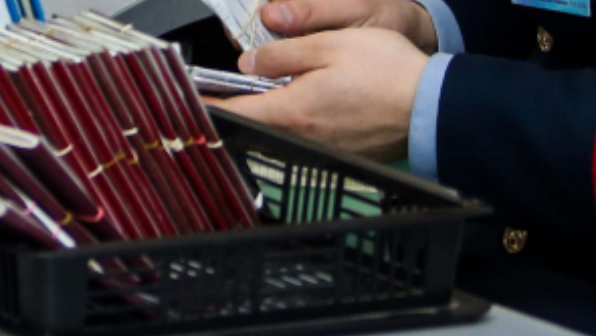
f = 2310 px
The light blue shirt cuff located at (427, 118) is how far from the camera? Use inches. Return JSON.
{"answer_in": 47.3}
